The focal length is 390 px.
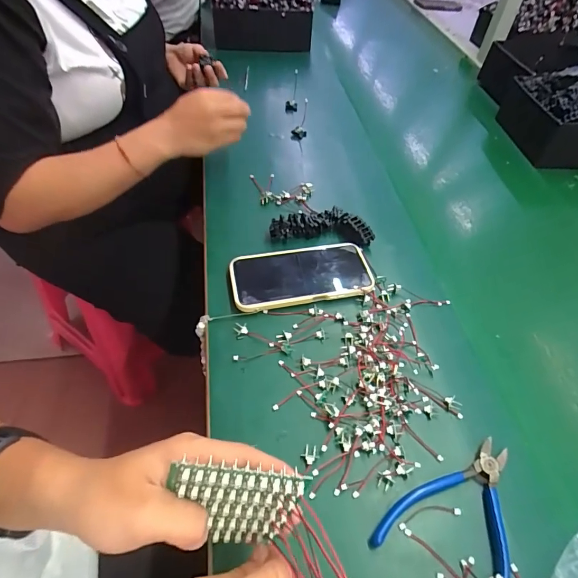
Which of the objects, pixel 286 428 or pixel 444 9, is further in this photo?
pixel 444 9

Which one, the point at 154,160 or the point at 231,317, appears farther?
the point at 154,160

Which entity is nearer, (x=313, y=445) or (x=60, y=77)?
(x=313, y=445)

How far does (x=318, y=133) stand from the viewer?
70.3 centimetres

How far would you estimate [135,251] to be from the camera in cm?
69.1

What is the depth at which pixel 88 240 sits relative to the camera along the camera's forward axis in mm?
685

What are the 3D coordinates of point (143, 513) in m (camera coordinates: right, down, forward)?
(-0.080, 0.123, 0.220)

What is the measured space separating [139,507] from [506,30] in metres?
1.277

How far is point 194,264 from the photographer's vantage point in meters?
0.695

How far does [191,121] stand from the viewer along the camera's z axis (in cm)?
53.2

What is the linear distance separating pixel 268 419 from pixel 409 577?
0.167 meters

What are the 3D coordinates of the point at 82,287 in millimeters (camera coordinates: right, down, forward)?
(-370, -4, 710)

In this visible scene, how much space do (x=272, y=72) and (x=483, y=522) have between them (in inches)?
36.85

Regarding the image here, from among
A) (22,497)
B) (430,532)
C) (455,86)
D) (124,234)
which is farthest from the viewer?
(455,86)

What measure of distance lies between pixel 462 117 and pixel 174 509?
123.1 centimetres

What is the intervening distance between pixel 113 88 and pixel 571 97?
79.4cm

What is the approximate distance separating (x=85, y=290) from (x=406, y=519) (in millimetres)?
630

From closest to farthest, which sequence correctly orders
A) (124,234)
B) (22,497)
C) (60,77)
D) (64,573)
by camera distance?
(22,497), (64,573), (60,77), (124,234)

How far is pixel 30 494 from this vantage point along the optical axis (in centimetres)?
25.1

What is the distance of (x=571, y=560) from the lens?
28.0 centimetres

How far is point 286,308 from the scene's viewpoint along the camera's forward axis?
1.505ft

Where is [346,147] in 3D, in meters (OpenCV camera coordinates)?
(0.094, -0.234, 0.636)

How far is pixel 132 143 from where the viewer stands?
0.538m
